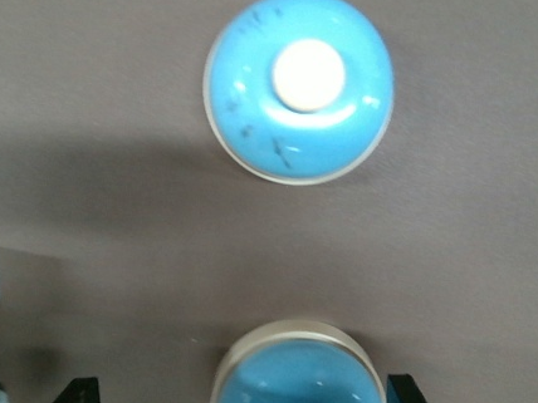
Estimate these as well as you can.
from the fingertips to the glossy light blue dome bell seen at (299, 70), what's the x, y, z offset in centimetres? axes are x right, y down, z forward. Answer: (1.7, -9.8, -2.9)
